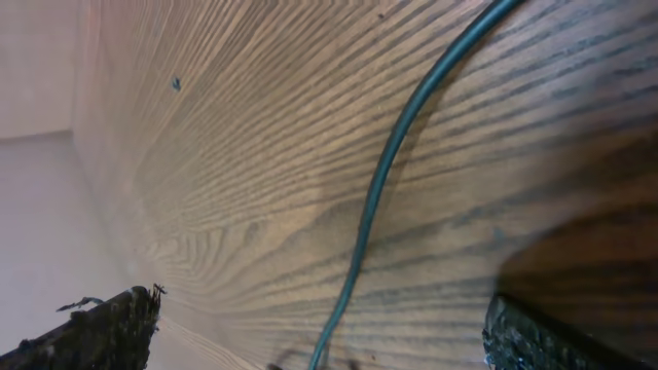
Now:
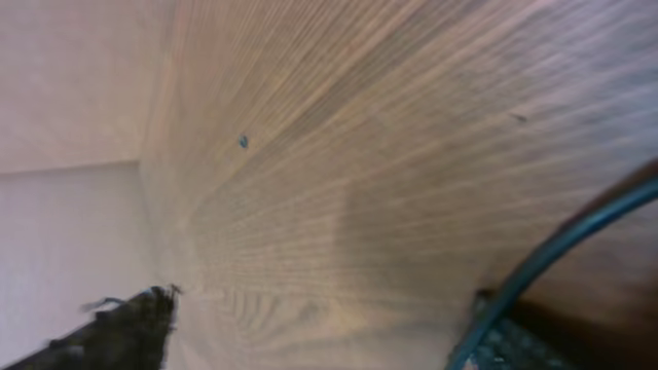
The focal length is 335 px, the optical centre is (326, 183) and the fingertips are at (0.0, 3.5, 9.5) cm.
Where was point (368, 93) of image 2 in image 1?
[274, 12]
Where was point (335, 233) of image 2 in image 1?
[264, 151]
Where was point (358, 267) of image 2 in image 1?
[285, 177]
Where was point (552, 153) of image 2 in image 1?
[402, 39]
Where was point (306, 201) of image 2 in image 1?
[238, 129]
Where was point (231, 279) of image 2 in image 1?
[182, 226]
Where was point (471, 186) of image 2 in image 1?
[355, 79]
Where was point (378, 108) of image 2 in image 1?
[284, 25]
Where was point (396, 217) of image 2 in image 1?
[306, 122]
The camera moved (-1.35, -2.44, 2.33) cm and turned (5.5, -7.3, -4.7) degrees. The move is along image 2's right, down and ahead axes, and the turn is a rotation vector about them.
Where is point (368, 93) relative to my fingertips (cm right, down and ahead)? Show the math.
Same point in image 1: (274, 12)
Lens distortion: small
With the camera's turn undone = (274, 12) rotated by (-5.5, 7.3, 4.7) degrees = (330, 50)
Disparity in y = 50 - 93 = -43 px
Pixels from centre = 50 - 183 = -133 px
Depth = (focal length · move down - pixels from centre · move ahead) / disparity = (335 · (-2.44) - (-133) · 2.33) / (-43) = (-817.4 - (-309.89)) / (-43) = -507.51 / (-43) = 11.8 cm
Right of the camera = (x - centre x) · depth / focal length = (368 - 326) · 11.8 / 335 = 1.5 cm
Down from the camera = (y - centre y) · depth / focal length = (93 - 183) · 11.8 / 335 = -3.2 cm
Offset = (right, down, depth) - fingertips = (1.5, -3.2, 11.8) - (0.0, 3.5, 9.5) = (1.5, -6.7, 2.3) cm
Would closing now pinch that exact spot? no
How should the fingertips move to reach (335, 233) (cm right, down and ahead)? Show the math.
Same point in image 1: (264, 151)
Lens distortion: small
With the camera's turn undone = (264, 151) rotated by (-5.5, 7.3, 4.7) degrees = (309, 180)
Disparity in y = 180 - 233 = -53 px
Pixels from centre = 180 - 183 = -3 px
Depth = (focal length · move down - pixels from centre · move ahead) / disparity = (335 · (-2.44) - (-3) · 2.33) / (-53) = (-817.4 - (-6.99)) / (-53) = -810.41 / (-53) = 15.3 cm
Right of the camera = (x - centre x) · depth / focal length = (335 - 326) · 15.3 / 335 = 0.4 cm
Down from the camera = (y - centre y) · depth / focal length = (233 - 183) · 15.3 / 335 = 2.3 cm
Offset = (right, down, depth) - fingertips = (0.4, 2.3, 15.3) - (0.0, 3.5, 9.5) = (0.4, -1.2, 5.8) cm
Would closing now pinch that exact spot? no
